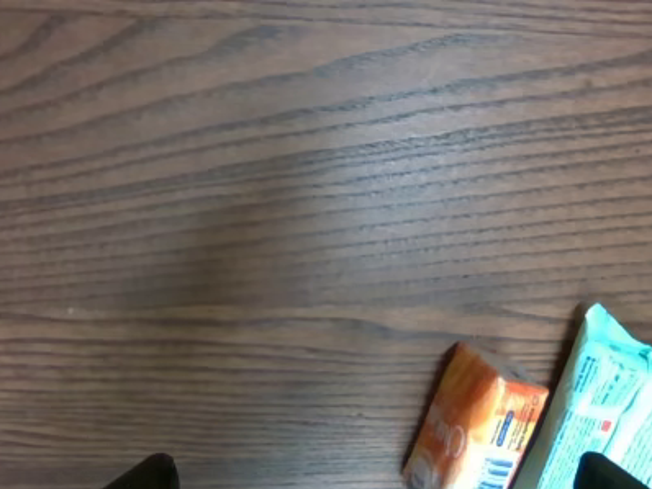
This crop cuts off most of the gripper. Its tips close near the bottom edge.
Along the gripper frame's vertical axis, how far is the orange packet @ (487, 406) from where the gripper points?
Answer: Down: 54 mm.
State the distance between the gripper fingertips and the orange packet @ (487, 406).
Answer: 116 mm.
